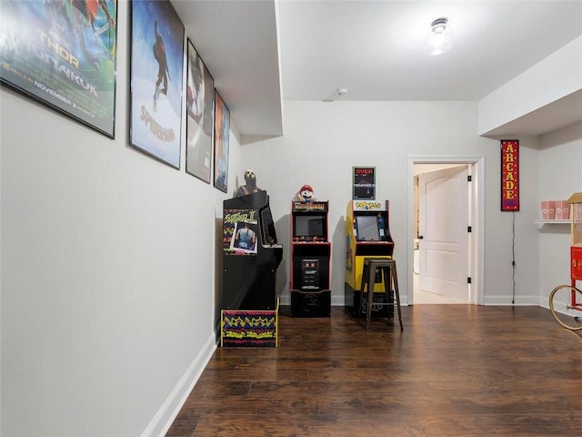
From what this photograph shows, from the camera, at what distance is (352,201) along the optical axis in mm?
3762

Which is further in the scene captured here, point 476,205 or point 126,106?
point 476,205

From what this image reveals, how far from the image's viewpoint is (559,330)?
3.05 metres

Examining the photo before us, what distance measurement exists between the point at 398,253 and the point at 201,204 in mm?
2939

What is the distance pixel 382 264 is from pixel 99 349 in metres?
2.75

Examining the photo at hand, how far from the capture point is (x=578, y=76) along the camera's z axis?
2.70 metres

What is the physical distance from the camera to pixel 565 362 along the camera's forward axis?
2348mm

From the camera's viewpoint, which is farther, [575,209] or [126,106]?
[575,209]

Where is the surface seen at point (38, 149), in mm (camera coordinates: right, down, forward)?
(-665, -181, 757)

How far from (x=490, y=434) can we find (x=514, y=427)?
18 cm

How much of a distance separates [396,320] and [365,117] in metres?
2.76

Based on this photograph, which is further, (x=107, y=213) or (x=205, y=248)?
(x=205, y=248)

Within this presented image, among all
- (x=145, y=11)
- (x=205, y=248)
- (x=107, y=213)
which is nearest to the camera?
(x=107, y=213)

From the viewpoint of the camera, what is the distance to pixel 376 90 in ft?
12.4

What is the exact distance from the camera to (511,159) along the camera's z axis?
13.4ft

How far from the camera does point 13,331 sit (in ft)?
2.27

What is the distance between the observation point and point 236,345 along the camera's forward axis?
102 inches

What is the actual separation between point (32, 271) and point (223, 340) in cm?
210

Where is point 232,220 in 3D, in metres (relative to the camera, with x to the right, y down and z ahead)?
(-0.54, 0.02, 2.65)

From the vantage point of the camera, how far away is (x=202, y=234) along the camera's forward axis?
2256 millimetres

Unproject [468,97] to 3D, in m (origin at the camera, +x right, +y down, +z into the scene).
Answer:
(2.48, -1.68, 4.01)

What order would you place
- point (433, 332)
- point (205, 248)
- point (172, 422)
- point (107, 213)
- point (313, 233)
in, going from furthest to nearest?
1. point (313, 233)
2. point (433, 332)
3. point (205, 248)
4. point (172, 422)
5. point (107, 213)

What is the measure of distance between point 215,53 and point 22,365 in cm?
205
